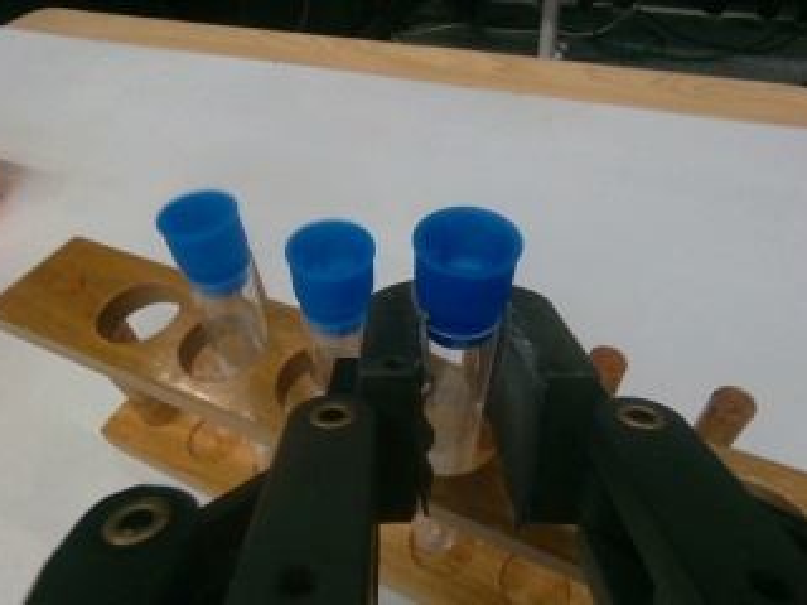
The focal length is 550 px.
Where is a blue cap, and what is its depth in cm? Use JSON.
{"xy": [465, 238], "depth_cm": 7.5}
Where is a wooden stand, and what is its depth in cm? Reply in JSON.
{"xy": [69, 308], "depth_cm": 15.1}
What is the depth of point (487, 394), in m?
0.091
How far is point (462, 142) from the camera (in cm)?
34.1
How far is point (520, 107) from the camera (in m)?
0.364
